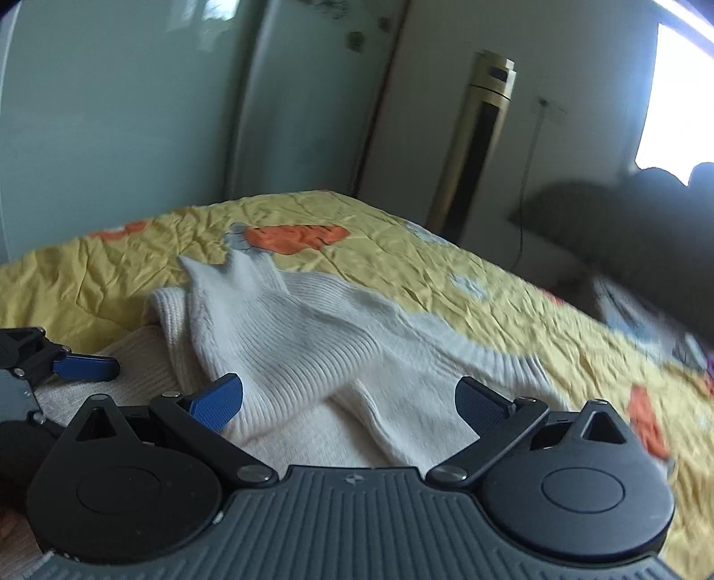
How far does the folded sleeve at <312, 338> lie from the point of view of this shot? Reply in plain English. It's about 25.6 cm away.
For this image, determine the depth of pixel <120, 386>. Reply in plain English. Roughly 19.3 cm.
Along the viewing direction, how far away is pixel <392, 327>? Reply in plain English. Pixel <392, 327> sits about 34.6 cm away.
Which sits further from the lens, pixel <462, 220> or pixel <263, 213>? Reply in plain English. Pixel <462, 220> is more distant.
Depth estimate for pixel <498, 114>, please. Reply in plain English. About 80.6 cm from the camera.
